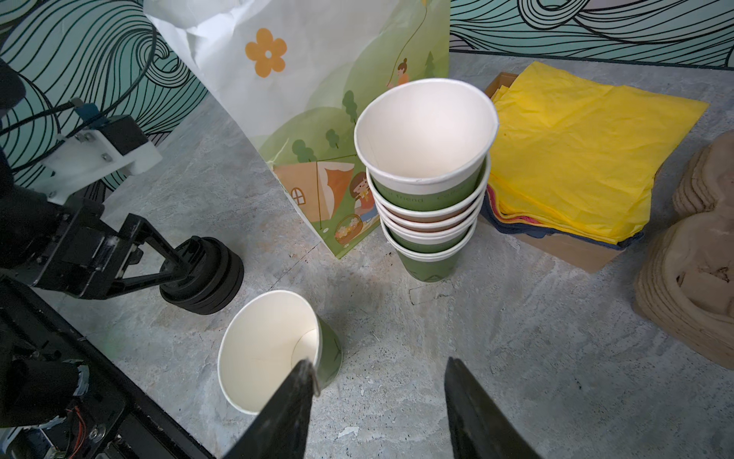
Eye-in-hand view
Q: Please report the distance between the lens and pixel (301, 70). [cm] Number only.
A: 18.3
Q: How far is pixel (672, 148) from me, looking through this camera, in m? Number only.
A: 0.284
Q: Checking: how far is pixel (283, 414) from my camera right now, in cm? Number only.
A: 6.9
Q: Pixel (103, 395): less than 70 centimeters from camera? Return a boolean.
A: true
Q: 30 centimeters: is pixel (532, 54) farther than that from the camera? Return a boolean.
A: true
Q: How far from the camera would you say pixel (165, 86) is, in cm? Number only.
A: 58.7
